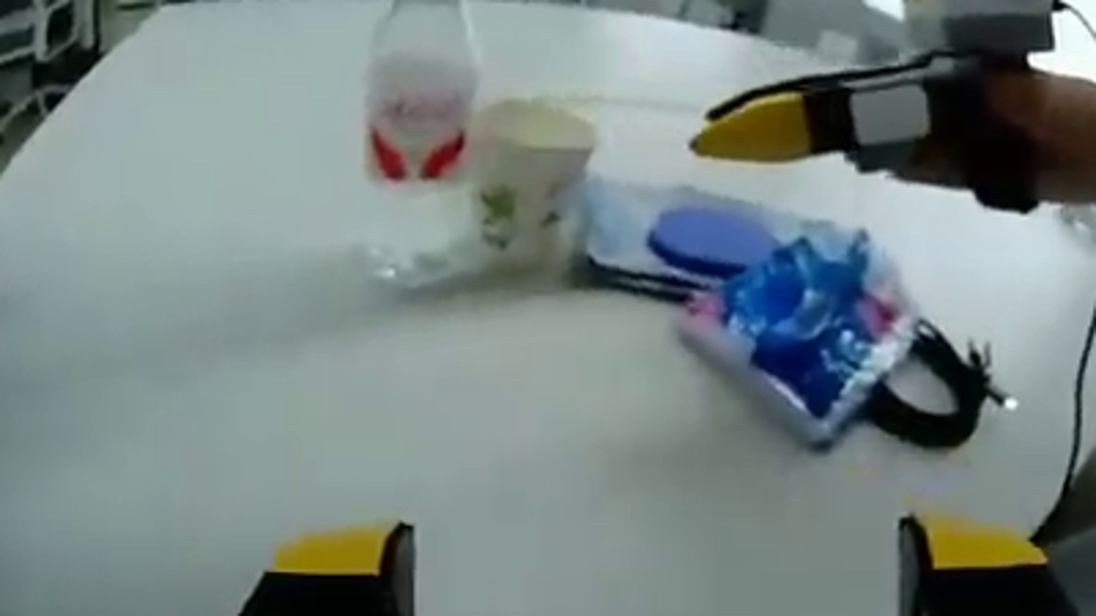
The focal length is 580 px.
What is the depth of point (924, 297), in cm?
44.1
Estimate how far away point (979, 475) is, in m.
0.28
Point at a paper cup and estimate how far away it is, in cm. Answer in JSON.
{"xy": [516, 151], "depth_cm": 28.7}
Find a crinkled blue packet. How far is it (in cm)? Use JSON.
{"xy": [809, 324], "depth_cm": 30.3}
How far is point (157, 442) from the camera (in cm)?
17.4
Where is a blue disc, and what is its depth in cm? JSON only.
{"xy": [711, 242], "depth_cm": 38.9}
